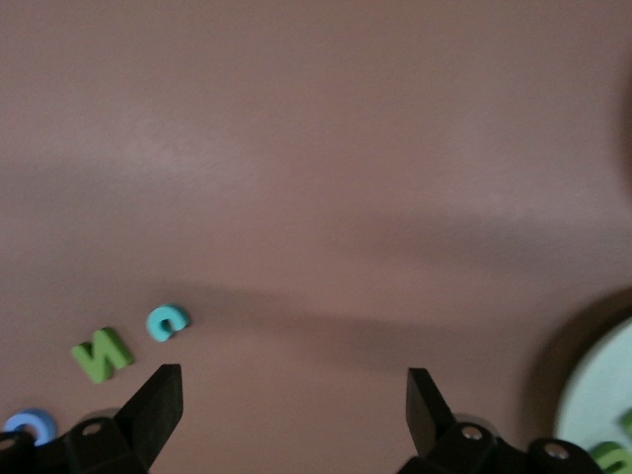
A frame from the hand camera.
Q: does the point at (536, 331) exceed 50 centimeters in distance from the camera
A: No.
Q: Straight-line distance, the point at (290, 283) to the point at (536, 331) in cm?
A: 17.3 centimeters.
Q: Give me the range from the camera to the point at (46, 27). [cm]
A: 25.0 centimeters.
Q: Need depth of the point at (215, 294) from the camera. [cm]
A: 26.7 centimeters.
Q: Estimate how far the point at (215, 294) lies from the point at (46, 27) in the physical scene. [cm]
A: 20.8 centimeters.
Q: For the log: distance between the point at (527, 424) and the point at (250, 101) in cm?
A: 29.6 centimeters.
